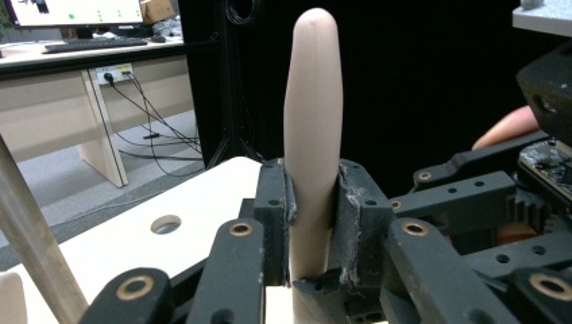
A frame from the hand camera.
**Question:** Estimate the real-world distance between the point at x=436, y=236 and the point at x=55, y=64.
**Answer:** Roughly 1.17 m.

**Question:** Can you measure the point at x=172, y=49 to the point at x=387, y=186?
**Answer:** They're about 1.09 m apart.

**Question:** Work out how far the point at x=172, y=49 is from the camera's viewpoint.
**Answer:** Approximately 1.21 m.

**Question:** I want the one farther from the camera, the point at x=77, y=104 or the point at x=507, y=96.
**Answer:** The point at x=77, y=104.

**Question:** Along the viewing direction, how far away is the point at x=436, y=236?
**Answer:** Somewhere near 0.07 m.

**Question:** the point at x=55, y=64 vs the point at x=387, y=186, which is further away
**Answer:** The point at x=387, y=186, it's more distant.

**Question:** Tell me the distance from the camera to the point at x=227, y=157.
**Answer:** Somewhere near 1.65 m.

